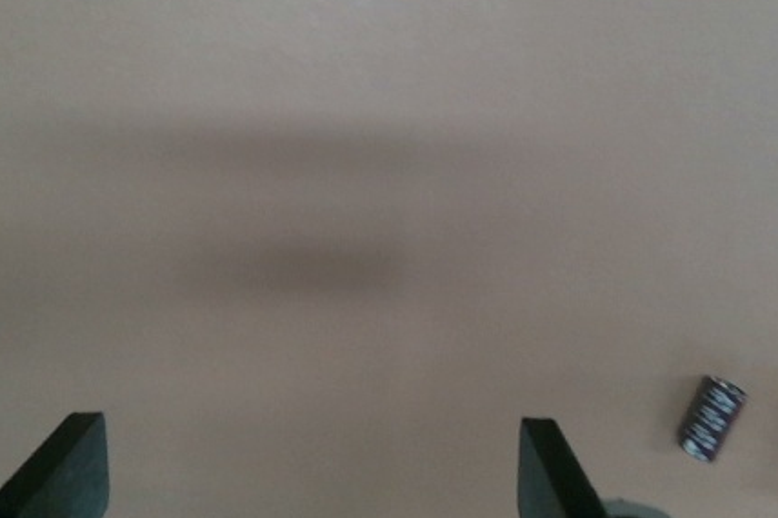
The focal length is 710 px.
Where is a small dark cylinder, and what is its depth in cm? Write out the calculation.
Position in the image: (713, 417)
Edges: (690, 456), (728, 381)
Size in pixels = √((728 - 690)² + (456 - 381)²) = 84 px
Actual size ≈ 6.7 cm
Distance = focal length × actual size / size in pixels = 710 × 6.7 / 84 = 56.6 cm
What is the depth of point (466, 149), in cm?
52.1
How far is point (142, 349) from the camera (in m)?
0.535
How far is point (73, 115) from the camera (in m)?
0.500
